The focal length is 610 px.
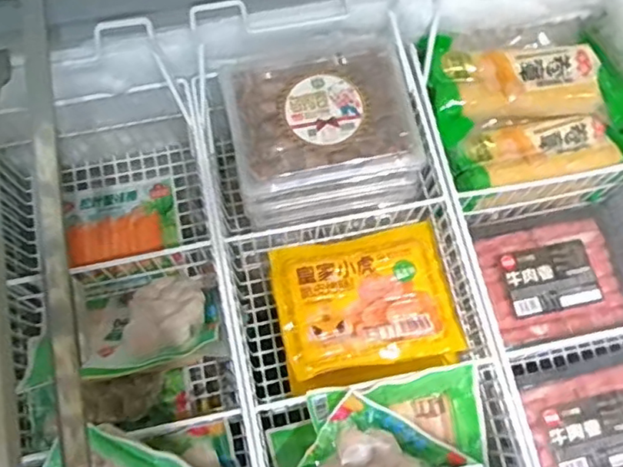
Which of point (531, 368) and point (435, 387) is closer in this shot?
point (435, 387)

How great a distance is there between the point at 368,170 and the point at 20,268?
0.466 meters

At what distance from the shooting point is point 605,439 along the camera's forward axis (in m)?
0.746

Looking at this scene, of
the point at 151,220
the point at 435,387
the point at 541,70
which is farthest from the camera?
the point at 151,220

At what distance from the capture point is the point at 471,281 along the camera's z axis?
691 mm

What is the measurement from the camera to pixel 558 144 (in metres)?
0.778

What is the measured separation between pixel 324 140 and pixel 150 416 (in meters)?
0.380

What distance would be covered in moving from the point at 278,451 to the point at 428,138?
0.409 m

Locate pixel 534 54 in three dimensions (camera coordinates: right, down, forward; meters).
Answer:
(0.282, -0.227, 0.774)

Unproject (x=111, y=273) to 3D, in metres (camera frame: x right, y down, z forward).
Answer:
(-0.247, 0.050, 0.756)

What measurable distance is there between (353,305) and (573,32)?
1.511 feet

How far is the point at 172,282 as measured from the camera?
801 mm

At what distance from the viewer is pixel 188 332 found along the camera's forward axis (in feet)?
2.217

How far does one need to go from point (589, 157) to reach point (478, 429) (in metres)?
0.367

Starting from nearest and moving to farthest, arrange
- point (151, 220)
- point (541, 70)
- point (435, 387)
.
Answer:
point (435, 387), point (541, 70), point (151, 220)

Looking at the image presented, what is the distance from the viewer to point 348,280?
0.760m

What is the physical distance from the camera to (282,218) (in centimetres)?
77.7

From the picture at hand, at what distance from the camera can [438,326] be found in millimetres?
749

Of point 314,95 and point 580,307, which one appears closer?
point 314,95

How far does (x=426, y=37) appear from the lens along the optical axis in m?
0.755

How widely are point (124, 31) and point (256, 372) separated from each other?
44.8 cm

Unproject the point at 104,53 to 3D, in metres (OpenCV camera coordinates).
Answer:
(-0.228, -0.199, 0.675)

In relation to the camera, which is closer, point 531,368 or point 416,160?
point 416,160
